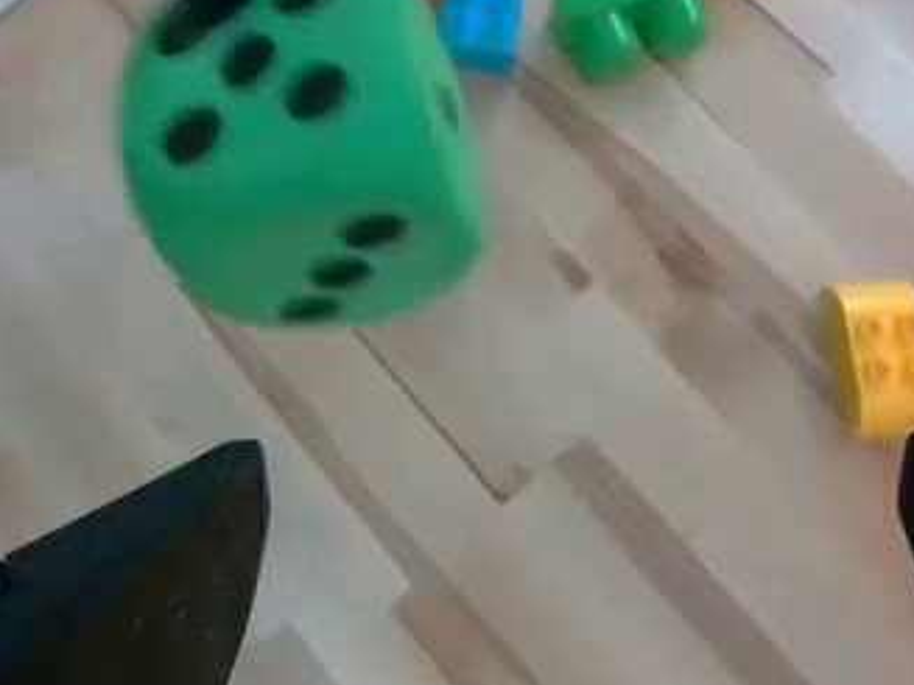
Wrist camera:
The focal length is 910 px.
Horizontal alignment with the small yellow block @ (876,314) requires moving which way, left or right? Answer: right
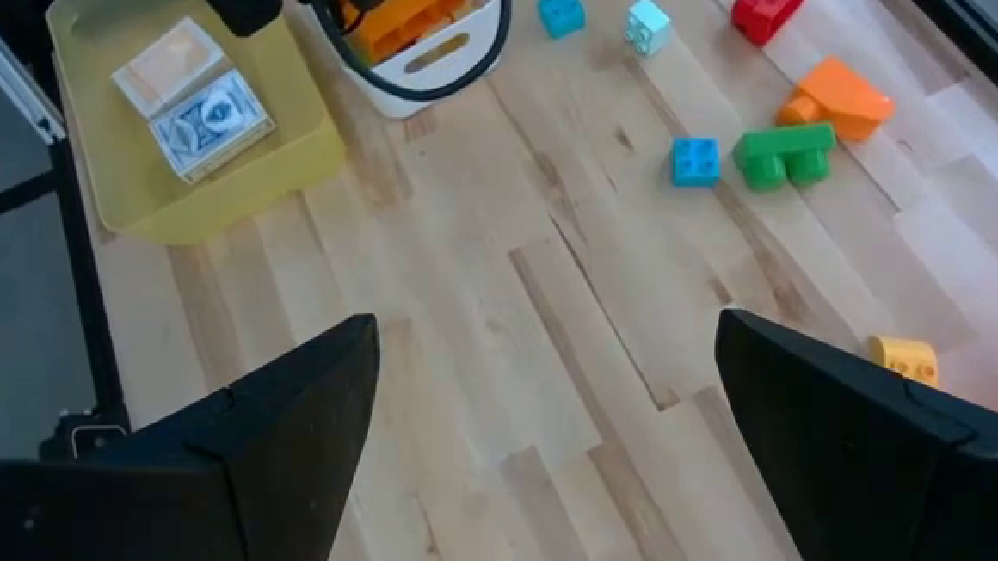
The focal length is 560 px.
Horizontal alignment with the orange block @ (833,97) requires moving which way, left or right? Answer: right
